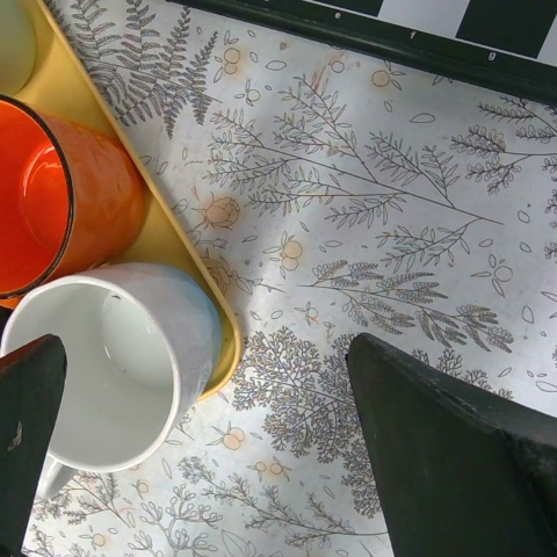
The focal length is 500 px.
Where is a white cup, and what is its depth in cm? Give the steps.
Pixel: (147, 308)
Edges: (92, 271), (143, 460)
Apparent size = √((143 - 92)² + (460 - 271)²) = 196 px
Actual size ≈ 8.2 cm
Distance = focal length · actual size / apparent size = 500 · 8.2 / 196 = 20.9 cm
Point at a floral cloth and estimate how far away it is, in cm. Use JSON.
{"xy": [420, 209], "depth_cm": 25.6}
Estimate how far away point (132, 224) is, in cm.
27.6
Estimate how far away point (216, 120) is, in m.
0.276
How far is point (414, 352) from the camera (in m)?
0.267
